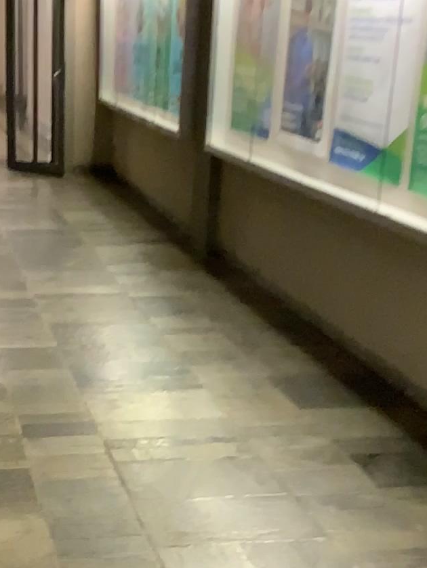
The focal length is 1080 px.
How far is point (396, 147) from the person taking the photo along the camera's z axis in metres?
4.82

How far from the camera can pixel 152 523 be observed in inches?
135

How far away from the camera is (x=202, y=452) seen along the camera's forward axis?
4.02m

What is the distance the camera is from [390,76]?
496cm

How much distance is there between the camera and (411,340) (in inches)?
190

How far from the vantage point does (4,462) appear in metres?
3.81

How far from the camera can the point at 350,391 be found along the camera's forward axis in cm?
483

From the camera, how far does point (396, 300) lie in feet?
16.1
